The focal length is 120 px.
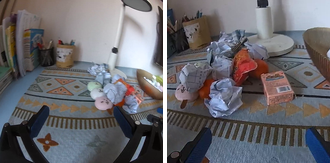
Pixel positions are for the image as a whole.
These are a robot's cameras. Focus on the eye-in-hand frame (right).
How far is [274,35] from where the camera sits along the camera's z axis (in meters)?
0.377

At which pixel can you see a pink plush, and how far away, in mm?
(185, 93), 195 mm

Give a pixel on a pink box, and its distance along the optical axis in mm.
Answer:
(277, 88), 177 mm

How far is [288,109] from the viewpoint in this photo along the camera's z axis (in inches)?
6.66

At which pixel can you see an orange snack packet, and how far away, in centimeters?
(243, 67), 19.5 centimeters

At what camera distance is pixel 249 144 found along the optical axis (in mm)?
136

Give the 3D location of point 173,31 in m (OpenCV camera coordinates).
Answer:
(-0.312, -0.214, 0.408)

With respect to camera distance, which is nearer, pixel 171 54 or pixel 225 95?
pixel 225 95

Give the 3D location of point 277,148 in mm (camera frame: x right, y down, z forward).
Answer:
(33, 79, 126)

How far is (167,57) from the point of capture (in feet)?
1.488

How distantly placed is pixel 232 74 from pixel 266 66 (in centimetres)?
6.3

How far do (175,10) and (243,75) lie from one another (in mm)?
510

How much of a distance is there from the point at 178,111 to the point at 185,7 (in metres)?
0.454

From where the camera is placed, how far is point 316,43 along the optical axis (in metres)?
0.247

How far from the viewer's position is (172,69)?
34.2cm

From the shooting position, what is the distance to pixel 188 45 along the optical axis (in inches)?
18.37

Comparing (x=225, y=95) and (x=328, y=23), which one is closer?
(x=225, y=95)

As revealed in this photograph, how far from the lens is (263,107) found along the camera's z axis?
0.587 feet

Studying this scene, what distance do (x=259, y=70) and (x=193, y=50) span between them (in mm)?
329

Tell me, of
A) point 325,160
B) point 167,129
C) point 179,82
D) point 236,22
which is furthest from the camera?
point 236,22
